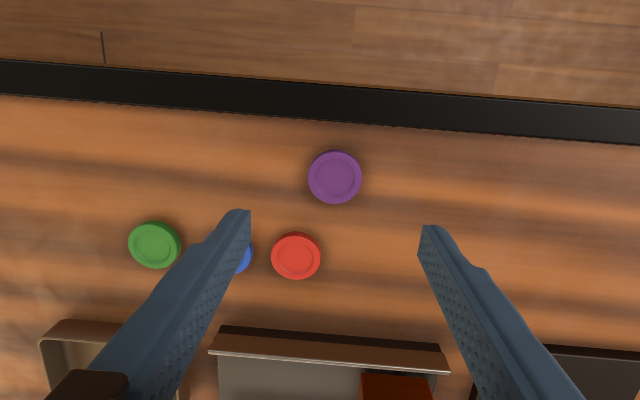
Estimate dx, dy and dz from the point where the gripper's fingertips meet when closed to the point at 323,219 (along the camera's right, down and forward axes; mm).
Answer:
(-4, 0, 112)

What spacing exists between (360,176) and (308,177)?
38 mm

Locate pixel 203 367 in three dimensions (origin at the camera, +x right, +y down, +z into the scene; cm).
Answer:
(-11.2, 16.2, 33.6)

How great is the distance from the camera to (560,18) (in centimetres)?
99.5

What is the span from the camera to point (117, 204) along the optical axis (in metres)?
0.281

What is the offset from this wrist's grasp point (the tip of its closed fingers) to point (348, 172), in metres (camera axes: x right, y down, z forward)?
(0.014, -0.036, 0.088)

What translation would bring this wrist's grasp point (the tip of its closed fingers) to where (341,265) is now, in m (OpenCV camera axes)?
(0.011, 0.039, 0.125)

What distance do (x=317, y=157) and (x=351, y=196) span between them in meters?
0.039

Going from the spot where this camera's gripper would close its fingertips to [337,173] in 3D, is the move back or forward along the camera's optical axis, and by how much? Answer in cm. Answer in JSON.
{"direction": "forward", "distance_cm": 8.9}

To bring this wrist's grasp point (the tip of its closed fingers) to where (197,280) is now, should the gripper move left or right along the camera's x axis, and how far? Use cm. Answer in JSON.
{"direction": "left", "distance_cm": 4.5}

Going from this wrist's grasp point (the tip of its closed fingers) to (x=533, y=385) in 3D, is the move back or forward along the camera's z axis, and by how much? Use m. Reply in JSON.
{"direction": "back", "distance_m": 0.089}

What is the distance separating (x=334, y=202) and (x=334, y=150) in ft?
0.128

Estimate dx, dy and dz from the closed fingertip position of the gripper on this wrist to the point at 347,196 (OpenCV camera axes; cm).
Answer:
(1.3, -1.8, 9.2)

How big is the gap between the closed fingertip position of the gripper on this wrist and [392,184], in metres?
0.114

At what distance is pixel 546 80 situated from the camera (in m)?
1.052

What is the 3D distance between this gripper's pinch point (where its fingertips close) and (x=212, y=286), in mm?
70

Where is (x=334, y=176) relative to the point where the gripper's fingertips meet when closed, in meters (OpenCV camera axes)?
(0.003, -0.033, 0.089)

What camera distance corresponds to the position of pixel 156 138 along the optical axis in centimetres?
26.2

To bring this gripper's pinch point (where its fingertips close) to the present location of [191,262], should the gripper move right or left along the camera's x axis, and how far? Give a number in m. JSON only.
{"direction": "left", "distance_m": 0.050}

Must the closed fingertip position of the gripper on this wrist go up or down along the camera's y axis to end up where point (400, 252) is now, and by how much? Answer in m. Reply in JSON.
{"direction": "down", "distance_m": 0.027}
